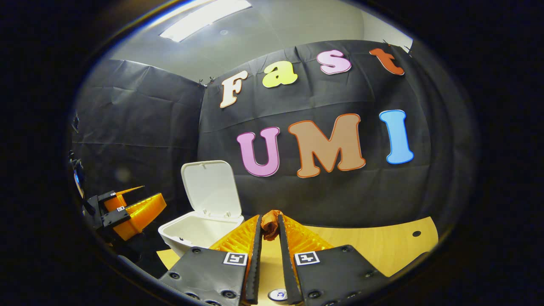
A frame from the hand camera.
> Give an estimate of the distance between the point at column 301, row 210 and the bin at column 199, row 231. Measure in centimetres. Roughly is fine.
56 cm or so.
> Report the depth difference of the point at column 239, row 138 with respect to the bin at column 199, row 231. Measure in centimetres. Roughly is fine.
Depth difference is 55 cm.
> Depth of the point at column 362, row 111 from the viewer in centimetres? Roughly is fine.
Depth: 52 cm.
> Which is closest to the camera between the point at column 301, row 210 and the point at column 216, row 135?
The nearer one is the point at column 301, row 210.
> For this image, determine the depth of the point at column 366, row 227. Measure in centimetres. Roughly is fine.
54 cm or so.
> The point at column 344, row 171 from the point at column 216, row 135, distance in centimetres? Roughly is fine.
Best guess: 95 cm.
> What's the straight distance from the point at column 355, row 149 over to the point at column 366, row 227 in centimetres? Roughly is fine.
They're about 48 cm apart.
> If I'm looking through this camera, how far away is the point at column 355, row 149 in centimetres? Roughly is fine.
Estimated at 57 cm.
